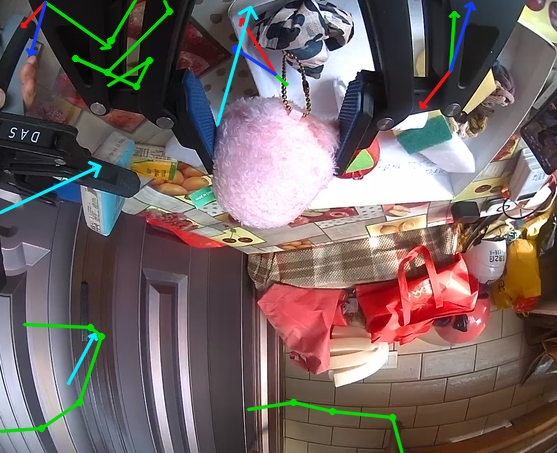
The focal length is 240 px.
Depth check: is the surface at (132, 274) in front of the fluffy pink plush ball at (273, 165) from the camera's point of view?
no

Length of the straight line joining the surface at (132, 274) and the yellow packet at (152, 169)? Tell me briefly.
Approximately 54.5 centimetres.

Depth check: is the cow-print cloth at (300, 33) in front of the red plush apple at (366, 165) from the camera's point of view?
yes

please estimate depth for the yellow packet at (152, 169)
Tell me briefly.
Close to 26.5 centimetres.

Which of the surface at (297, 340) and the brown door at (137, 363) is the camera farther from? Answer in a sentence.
That would be the surface at (297, 340).

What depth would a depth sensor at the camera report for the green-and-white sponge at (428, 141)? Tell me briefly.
Roughly 20.2 centimetres from the viewpoint.

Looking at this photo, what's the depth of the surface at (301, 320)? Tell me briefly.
75.8 centimetres or so.

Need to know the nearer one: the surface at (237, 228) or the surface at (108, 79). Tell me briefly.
Looks like the surface at (108, 79).

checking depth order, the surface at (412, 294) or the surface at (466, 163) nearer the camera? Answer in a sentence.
The surface at (466, 163) is the nearer one.

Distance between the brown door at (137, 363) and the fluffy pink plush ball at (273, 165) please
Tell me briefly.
81.0 centimetres

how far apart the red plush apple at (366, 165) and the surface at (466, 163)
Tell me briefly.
Just about 14.8 centimetres.

